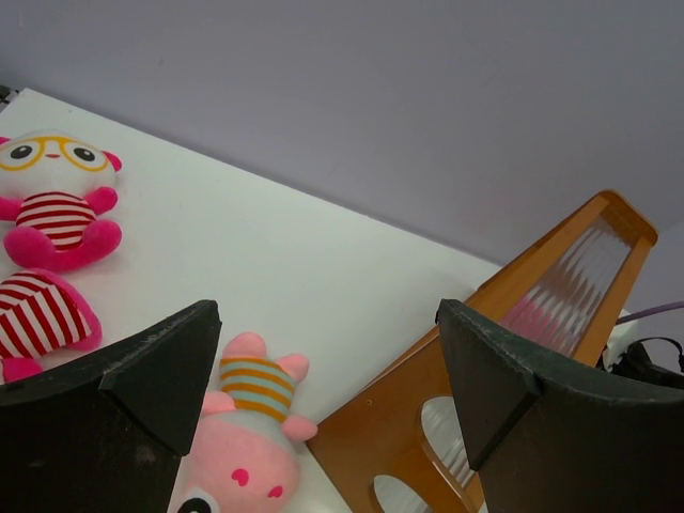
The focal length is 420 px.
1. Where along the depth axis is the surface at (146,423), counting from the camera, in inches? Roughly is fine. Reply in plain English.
Measured from the camera, the surface at (146,423) is 4 in away.
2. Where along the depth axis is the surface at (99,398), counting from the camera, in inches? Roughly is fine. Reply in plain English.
Measured from the camera, the surface at (99,398) is 3 in away.
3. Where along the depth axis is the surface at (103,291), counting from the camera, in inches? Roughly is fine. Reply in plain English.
Measured from the camera, the surface at (103,291) is 19 in away.
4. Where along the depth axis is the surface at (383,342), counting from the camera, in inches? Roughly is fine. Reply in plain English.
Measured from the camera, the surface at (383,342) is 25 in away.
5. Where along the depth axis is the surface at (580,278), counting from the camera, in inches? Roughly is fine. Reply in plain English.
Measured from the camera, the surface at (580,278) is 18 in away.
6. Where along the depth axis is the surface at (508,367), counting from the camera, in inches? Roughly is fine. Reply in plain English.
Measured from the camera, the surface at (508,367) is 4 in away.
